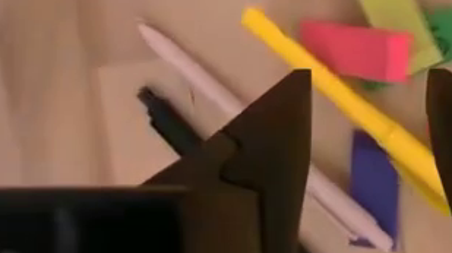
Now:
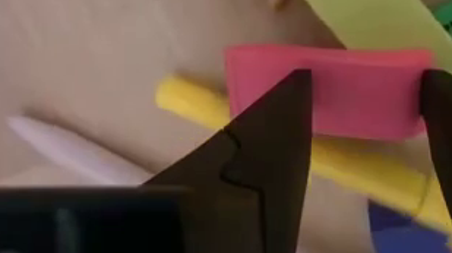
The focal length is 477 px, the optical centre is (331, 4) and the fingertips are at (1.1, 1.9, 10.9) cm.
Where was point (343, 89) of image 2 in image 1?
[360, 44]
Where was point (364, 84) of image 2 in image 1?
[374, 48]
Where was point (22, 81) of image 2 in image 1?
[155, 0]
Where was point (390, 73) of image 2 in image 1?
[391, 45]
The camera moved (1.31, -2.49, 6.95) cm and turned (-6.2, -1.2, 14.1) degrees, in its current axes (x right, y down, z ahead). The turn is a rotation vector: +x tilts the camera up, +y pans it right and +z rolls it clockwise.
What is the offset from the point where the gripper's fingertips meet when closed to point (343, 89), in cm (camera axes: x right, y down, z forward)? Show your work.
In image 1: (360, 44)
Lens distortion: small
With the camera's turn undone = (360, 44) rotated by (6.2, 1.2, -14.1) degrees = (372, -17)
Shift in y = -17 − 89 = -106 px
Pixels from centre = -17 − 4 = -21 px
Depth = (focal length × move down − pixels from centre × move ahead) ÷ shift = (477 × (-2.49) − (-21) × 6.95) ÷ (-106) = (-1187.73 − (-145.95)) ÷ (-106) = -1041.78 ÷ (-106) = 9.8 cm
Right of the camera = (x − centre x) × depth ÷ focal length = (343 − 331) × 9.8 ÷ 477 = 0.2 cm
Down from the camera = (y − centre y) × depth ÷ focal length = (89 − 4) × 9.8 ÷ 477 = 1.7 cm
From the fingertips = (right, down, depth) − fingertips = (0.2, 1.7, 9.8) − (1.1, 1.9, 10.9) = (-0.9, -0.2, -1.1) cm
If I closed now, would that point be between the fingertips? yes
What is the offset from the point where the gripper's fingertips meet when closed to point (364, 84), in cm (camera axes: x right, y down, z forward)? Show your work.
In image 1: (374, 48)
Lens distortion: small
With the camera's turn undone = (374, 48) rotated by (6.2, 1.2, -14.1) degrees = (387, -16)
Shift in y = -16 − 84 = -100 px
Pixels from centre = -16 − 4 = -20 px
Depth = (focal length × move down − pixels from centre × move ahead) ÷ shift = (477 × (-2.49) − (-20) × 6.95) ÷ (-100) = (-1187.73 − (-139)) ÷ (-100) = -1048.73 ÷ (-100) = 10.5 cm
Right of the camera = (x − centre x) × depth ÷ focal length = (364 − 331) × 10.5 ÷ 477 = 0.7 cm
Down from the camera = (y − centre y) × depth ÷ focal length = (84 − 4) × 10.5 ÷ 477 = 1.8 cm
From the fingertips = (right, down, depth) − fingertips = (0.7, 1.8, 10.5) − (1.1, 1.9, 10.9) = (-0.4, -0.1, -0.4) cm
If I closed now, would that point be between the fingertips? yes
